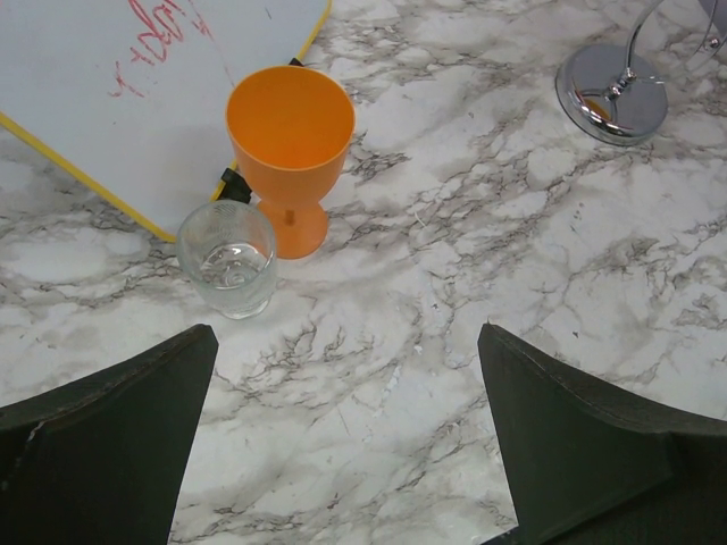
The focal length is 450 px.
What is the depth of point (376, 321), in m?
0.429
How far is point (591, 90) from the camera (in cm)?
54.8
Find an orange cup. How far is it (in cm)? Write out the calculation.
Pixel: (291, 118)
Opposite edges: (242, 174), (349, 144)
Size in pixels = sqrt((349 - 242)^2 + (174 - 144)^2) = 111 px
True size ≈ 7.5 cm
Depth = focal length * true size / size in pixels = 450 * 7.5 / 111 = 30.4 cm
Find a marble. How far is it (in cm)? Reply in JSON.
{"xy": [347, 430], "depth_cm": 39.3}
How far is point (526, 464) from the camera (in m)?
0.108
